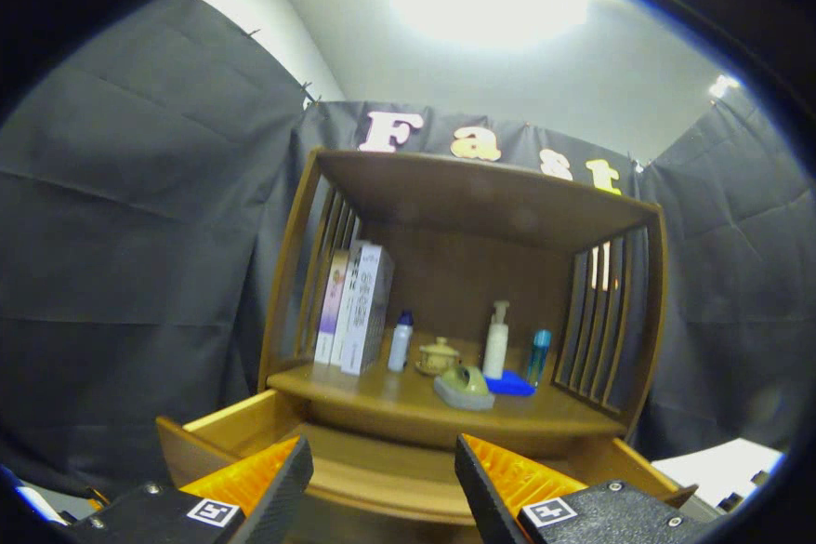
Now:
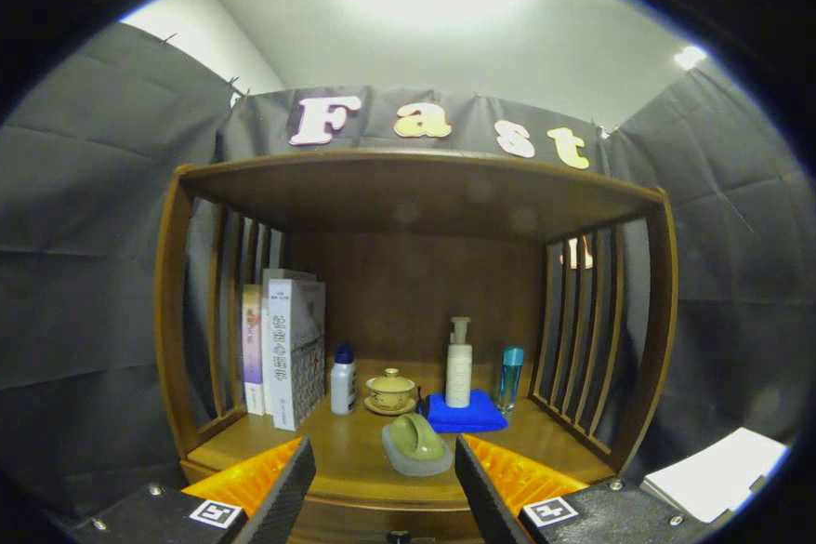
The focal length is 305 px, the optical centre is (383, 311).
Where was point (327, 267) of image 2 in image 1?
[395, 249]
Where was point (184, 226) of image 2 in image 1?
[312, 192]
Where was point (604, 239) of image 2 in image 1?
[618, 247]
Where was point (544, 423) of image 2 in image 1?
[565, 396]
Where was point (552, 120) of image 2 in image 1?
[591, 152]
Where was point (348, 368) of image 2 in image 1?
[408, 330]
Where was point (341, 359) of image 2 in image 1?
[404, 321]
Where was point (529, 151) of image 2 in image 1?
[568, 177]
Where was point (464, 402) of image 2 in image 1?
[498, 374]
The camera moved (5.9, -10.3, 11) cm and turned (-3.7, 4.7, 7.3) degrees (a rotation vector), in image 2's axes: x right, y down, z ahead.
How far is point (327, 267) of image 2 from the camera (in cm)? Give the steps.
Match in image 1: (395, 249)
Lens distortion: too large to triangulate
Depth ≈ 59.6 cm
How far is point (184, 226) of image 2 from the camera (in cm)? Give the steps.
Match in image 1: (312, 192)
Lens distortion: too large to triangulate
Depth ≈ 27.8 cm
